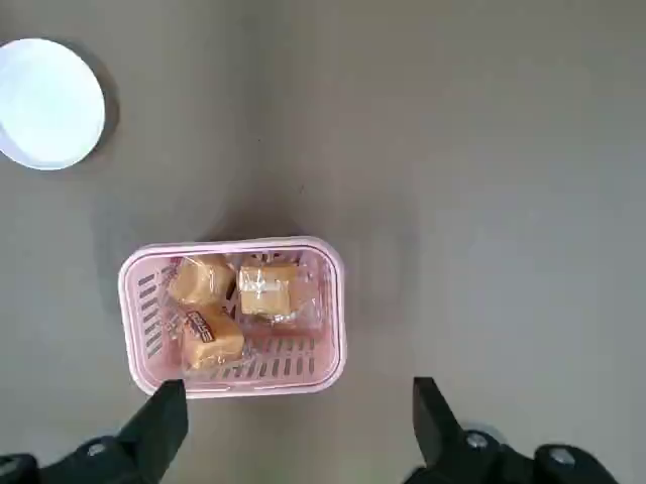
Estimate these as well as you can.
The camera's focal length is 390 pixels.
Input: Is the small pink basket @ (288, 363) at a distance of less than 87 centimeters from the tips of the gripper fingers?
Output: Yes
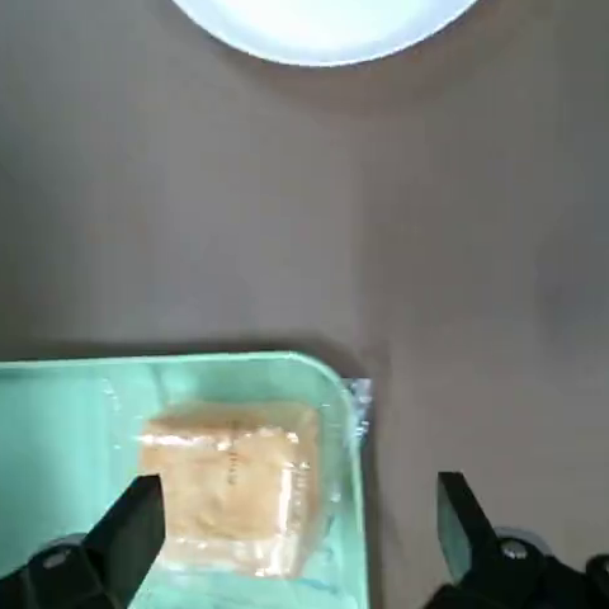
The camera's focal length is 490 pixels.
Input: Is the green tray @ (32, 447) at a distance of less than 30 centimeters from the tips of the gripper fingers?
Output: Yes
